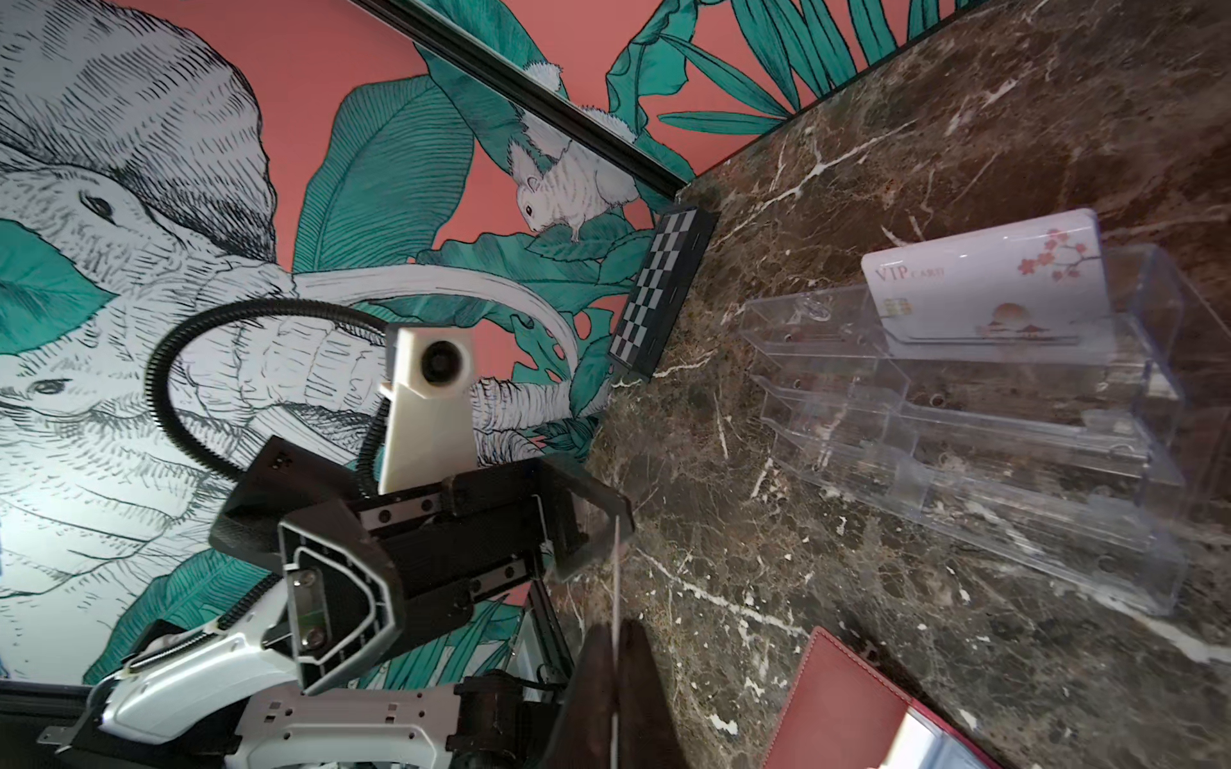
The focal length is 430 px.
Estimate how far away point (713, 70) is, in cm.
54.1
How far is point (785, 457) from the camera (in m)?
0.369
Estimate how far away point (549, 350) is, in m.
0.778
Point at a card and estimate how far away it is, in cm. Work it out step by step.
Location: (1002, 284)
Opposite edges: (977, 231), (1000, 341)
Span in the image = √((1000 - 977)² + (341 - 231)²) = 112 px
Physical span ≈ 4.6 cm
Depth = focal length × physical span / span in the image = 430 × 4.6 / 112 = 17.7 cm
